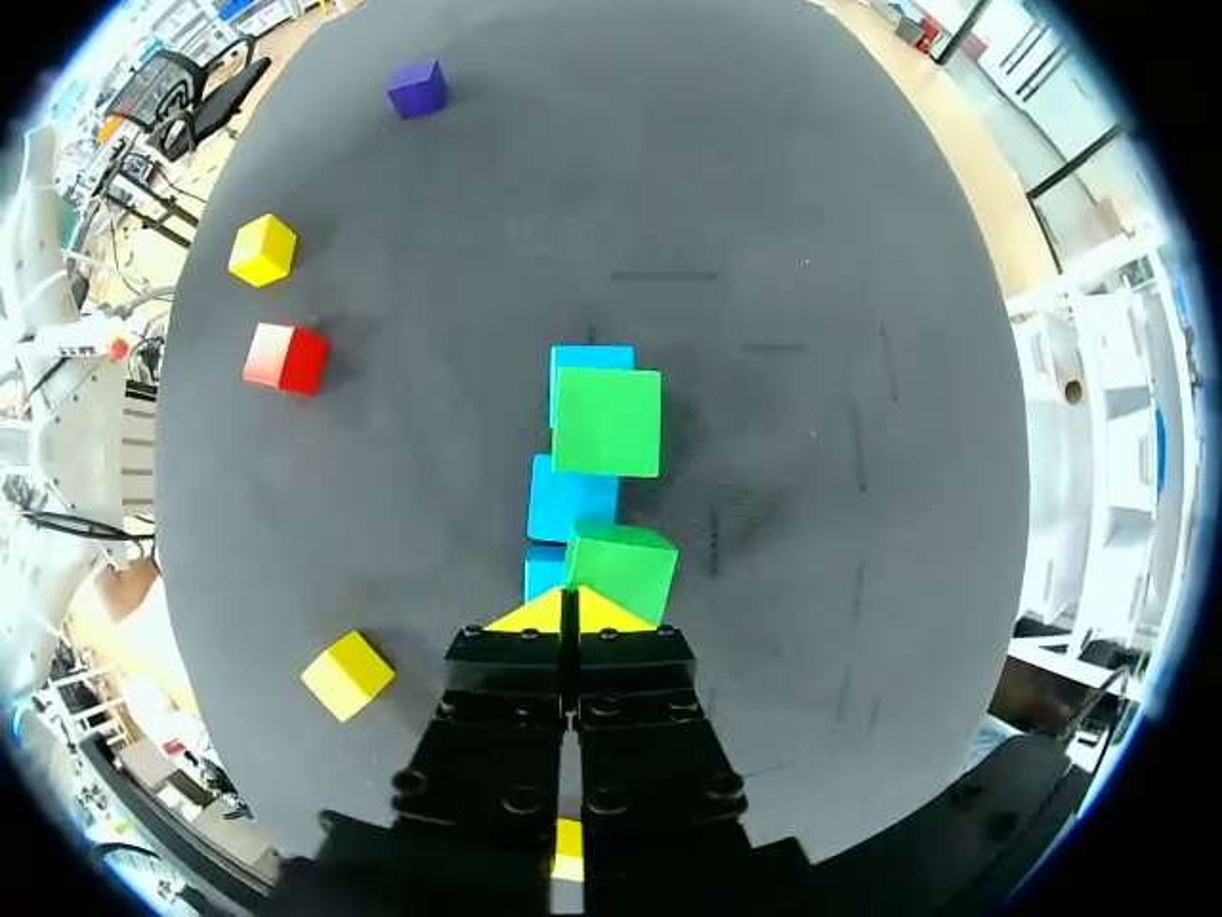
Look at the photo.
Input: Measuring x from the photo's centre, increasing to the left, is the yellow cube near (350,673)'s horizontal error positive or negative?
Output: positive
Input: Would a line sliding down from the top of the photo reach the blue cube near (566,354) before the yellow cube near (350,673)?
Output: yes
Input: If the robot exchanged the positions of the red cube near (287,358) and the green cube near (608,409), would the green cube near (608,409) appear on the left or right of the red cube near (287,358)?
Output: left
Input: Is it true that the red cube near (287,358) is anywhere but the left half of the image?
Output: no
Input: Which direction should the green cube near (608,409) be nudged, right or left, to bring it sideways toward the yellow cube near (350,673) in the picture?
Output: left
